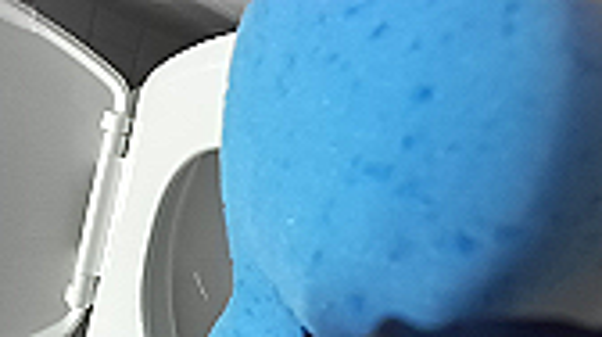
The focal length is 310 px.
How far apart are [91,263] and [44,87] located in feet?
0.598

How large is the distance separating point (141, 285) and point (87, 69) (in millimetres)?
222

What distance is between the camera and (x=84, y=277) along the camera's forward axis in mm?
333

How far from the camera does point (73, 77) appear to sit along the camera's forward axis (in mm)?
308

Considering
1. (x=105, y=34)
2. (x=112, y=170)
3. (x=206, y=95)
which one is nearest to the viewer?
(x=206, y=95)

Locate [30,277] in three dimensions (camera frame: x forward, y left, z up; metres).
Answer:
(0.322, 0.272, -0.110)

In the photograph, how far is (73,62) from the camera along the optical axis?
30.5cm

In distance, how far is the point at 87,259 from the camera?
1.079 ft

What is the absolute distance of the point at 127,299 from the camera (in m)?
0.314

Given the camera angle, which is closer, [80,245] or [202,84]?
[202,84]

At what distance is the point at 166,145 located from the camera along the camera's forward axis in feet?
0.943

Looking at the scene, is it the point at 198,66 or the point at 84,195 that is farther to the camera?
the point at 84,195

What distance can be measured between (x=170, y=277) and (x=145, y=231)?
0.240 feet

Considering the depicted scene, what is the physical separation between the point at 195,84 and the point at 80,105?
0.470 ft

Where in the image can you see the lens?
[403, 163]

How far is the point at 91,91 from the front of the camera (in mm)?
317

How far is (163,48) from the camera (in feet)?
2.075

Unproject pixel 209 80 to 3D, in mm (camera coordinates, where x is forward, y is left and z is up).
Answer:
(252, 67, 73)
